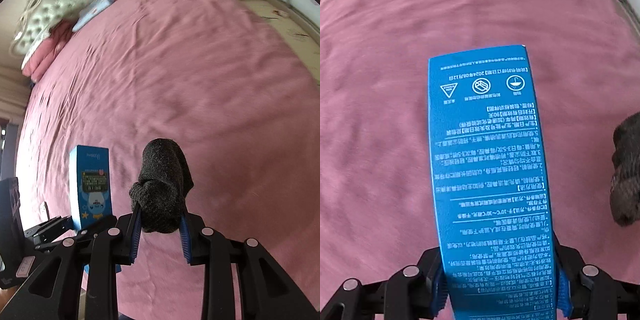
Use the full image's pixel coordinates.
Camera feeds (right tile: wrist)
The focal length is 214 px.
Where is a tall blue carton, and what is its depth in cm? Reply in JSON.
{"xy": [489, 189], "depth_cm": 7.8}
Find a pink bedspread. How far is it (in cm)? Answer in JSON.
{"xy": [326, 155], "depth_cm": 14.6}
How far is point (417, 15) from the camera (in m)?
0.180
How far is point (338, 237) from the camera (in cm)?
14.3
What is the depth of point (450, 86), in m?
0.079
